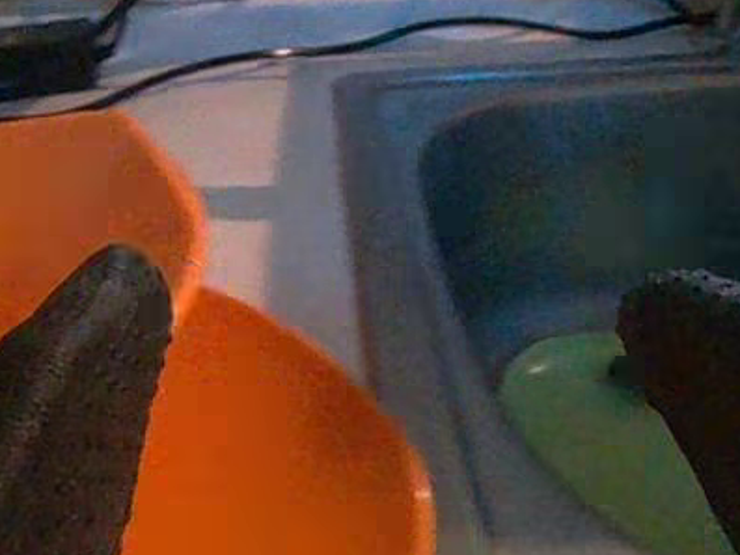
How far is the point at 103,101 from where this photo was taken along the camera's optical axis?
0.427 metres

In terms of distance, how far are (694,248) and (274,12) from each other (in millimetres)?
320

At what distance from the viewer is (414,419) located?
21.8 cm

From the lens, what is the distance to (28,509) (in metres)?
0.064

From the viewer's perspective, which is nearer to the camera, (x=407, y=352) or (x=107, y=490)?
(x=107, y=490)

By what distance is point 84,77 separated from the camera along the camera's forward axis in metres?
0.453

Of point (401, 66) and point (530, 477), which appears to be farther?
point (401, 66)

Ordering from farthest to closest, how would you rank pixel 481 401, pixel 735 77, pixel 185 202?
pixel 735 77
pixel 481 401
pixel 185 202

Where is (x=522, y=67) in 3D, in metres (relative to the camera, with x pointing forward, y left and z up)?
(0.463, -0.095, 0.131)

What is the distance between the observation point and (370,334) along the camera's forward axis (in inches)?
9.98

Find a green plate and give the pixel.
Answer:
(599, 433)

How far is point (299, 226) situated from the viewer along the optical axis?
31.8cm

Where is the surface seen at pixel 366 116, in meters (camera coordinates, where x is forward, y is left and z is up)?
(0.414, 0.003, 0.090)

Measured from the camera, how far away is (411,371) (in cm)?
23.8

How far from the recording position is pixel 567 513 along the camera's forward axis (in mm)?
192

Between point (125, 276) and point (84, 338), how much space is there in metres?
0.014

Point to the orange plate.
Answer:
(282, 535)

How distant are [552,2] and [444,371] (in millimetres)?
349

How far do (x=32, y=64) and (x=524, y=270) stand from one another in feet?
1.083
